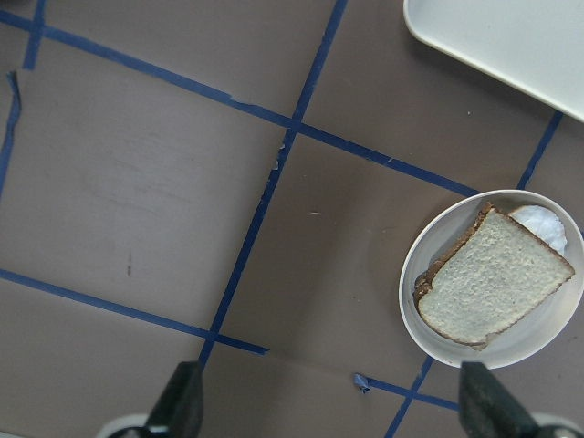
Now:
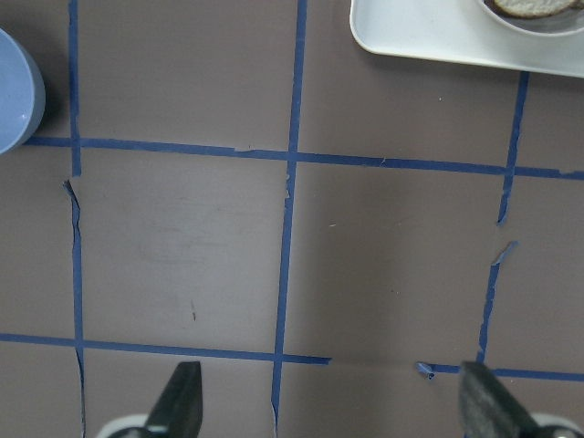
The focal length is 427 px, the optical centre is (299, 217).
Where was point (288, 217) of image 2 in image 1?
[269, 191]
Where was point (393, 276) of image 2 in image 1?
[359, 283]
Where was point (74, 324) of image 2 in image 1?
out of view
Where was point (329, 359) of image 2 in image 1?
[267, 351]
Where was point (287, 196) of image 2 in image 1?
[276, 168]
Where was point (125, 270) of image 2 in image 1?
[60, 198]
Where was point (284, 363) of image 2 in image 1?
[216, 343]
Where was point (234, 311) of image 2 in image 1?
[177, 276]
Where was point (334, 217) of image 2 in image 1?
[318, 205]
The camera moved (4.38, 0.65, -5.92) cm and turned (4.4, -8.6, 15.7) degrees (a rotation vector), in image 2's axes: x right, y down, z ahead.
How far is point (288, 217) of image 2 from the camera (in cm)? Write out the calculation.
Same point in image 1: (269, 191)
Lens distortion: small
Without the rotation = (269, 191) rotated by (-4.4, 8.6, -15.7) degrees = (331, 224)
Parallax in x = 331 − 288 = 43 px
Pixels from centre = 331 − 299 = 32 px
Depth = (focal length × move right − pixels from centre × move ahead) / parallax = (427 × 4.38 − 32 × (-5.92)) / 43 = (1870.26 − (-189.44)) / 43 = 2059.7 / 43 = 47.9 cm
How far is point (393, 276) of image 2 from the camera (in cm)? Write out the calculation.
Same point in image 1: (359, 283)
Lens distortion: small
Without the rotation = (359, 283) rotated by (-4.4, 8.6, -15.7) degrees = (448, 291)
Parallax in x = 448 − 393 = 55 px
Pixels from centre = 448 − 299 = 149 px
Depth = (focal length × move right − pixels from centre × move ahead) / parallax = (427 × 4.38 − 149 × (-5.92)) / 55 = (1870.26 − (-882.08)) / 55 = 2752.34 / 55 = 50.0 cm
